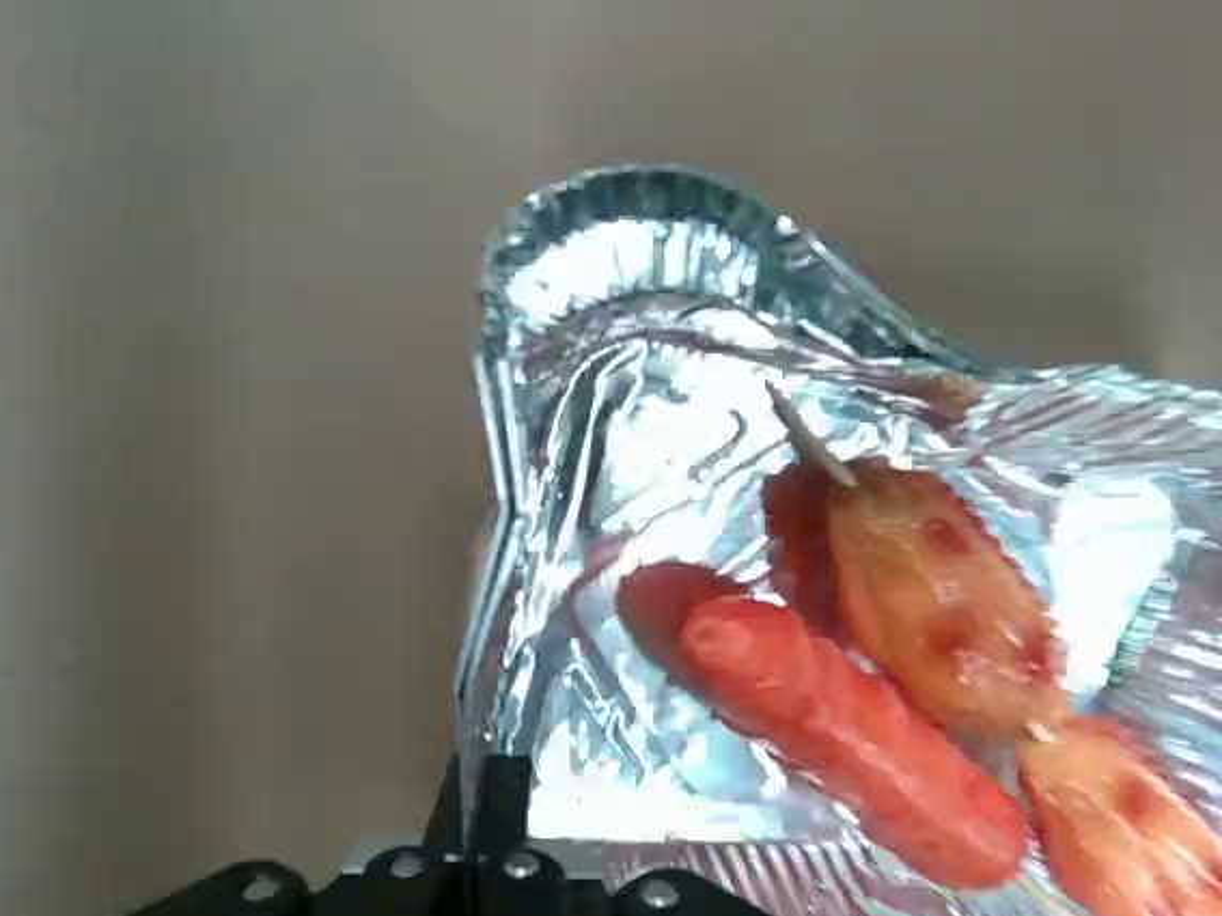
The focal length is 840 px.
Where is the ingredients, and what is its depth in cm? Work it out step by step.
Location: (850, 671)
Edges: (695, 606), (1015, 871)
Size in the image = sqrt((1015 - 695)^2 + (871 - 606)^2) = 415 px
Physical size: about 7.9 cm
Depth = focal length * physical size / size in the image = 840 * 7.9 / 415 = 16.0 cm
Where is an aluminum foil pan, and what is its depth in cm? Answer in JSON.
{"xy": [643, 283], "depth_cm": 16.6}
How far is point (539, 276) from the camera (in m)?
0.17
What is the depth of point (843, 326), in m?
0.17
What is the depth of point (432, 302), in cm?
18.8
